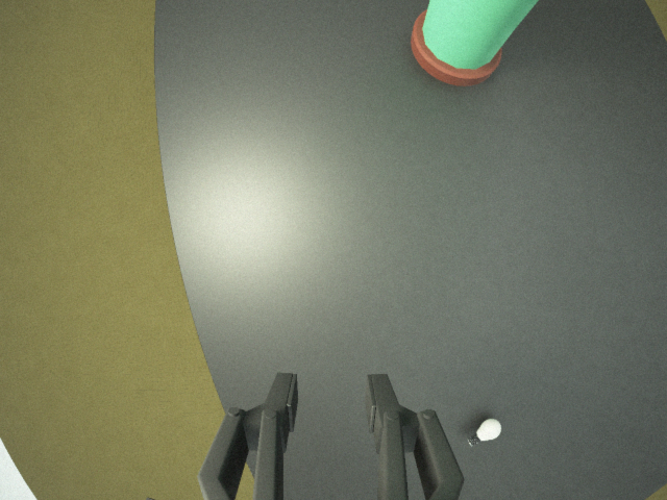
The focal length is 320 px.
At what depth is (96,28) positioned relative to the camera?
120.1cm

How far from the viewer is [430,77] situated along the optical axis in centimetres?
26.1

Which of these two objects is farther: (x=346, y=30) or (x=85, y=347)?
(x=85, y=347)

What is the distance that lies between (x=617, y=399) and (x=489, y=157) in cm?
35.7

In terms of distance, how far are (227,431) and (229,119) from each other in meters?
0.28

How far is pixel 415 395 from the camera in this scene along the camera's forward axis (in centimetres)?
28.4

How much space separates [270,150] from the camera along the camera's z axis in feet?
0.92

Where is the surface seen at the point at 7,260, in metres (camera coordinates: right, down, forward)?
(-2.296, 0.077, 1.387)

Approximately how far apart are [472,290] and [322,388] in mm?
172

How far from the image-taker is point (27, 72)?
1285 millimetres

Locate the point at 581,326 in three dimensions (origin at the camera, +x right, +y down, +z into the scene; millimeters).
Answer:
(266, 82, 262)

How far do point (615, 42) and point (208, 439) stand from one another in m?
1.87

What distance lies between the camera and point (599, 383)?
26.2 cm

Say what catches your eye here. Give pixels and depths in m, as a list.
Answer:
- bulb [486,431]: 0.261 m

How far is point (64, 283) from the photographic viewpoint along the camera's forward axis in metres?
1.32

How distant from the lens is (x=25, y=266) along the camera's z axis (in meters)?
1.36

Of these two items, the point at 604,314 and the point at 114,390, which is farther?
the point at 114,390

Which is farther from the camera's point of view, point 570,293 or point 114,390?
point 114,390
